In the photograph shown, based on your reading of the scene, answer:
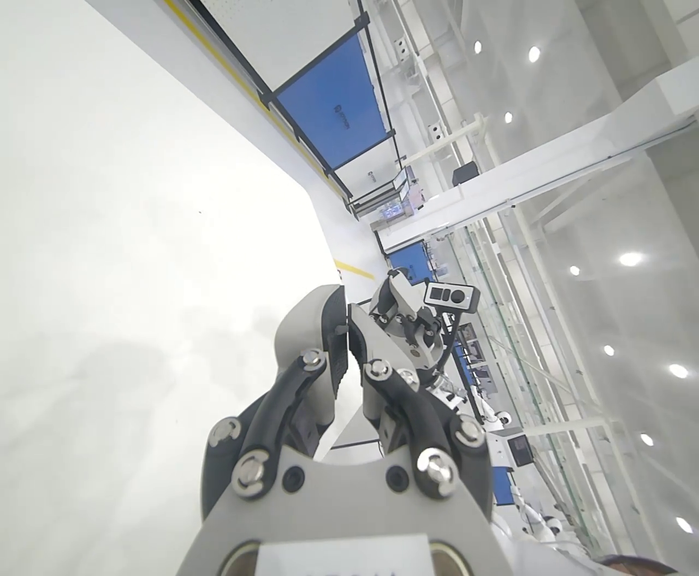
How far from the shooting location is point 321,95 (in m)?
1.84

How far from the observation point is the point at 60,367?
0.504 ft

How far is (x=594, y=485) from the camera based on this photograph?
3.83 m

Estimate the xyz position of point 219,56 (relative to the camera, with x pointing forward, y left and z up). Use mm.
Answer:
(1407, 729, 1444)

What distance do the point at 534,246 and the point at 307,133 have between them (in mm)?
3767

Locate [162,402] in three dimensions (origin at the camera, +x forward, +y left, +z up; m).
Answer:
(0.202, 0.150, -0.081)

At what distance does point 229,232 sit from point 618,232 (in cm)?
382.4

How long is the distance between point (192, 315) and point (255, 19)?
1907mm

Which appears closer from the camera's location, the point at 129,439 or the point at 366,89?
the point at 129,439

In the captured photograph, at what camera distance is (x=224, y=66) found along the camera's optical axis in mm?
1415

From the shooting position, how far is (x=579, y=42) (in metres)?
2.09

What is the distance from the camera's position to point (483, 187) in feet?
9.22

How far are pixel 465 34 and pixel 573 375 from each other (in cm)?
548.1

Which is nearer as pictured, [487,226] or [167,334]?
[167,334]

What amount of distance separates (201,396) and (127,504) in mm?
88

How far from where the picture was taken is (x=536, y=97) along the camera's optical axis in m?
2.84

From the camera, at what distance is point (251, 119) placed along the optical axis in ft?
5.02

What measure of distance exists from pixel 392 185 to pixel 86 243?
3755mm

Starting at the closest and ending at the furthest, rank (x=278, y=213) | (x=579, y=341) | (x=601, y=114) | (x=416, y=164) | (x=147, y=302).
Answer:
(x=147, y=302) < (x=278, y=213) < (x=601, y=114) < (x=579, y=341) < (x=416, y=164)

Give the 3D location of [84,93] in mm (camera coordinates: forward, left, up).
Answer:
(221, 246, 200)

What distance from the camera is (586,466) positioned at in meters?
3.92

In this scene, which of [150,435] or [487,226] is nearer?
[150,435]

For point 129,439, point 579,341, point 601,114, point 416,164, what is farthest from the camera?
point 416,164
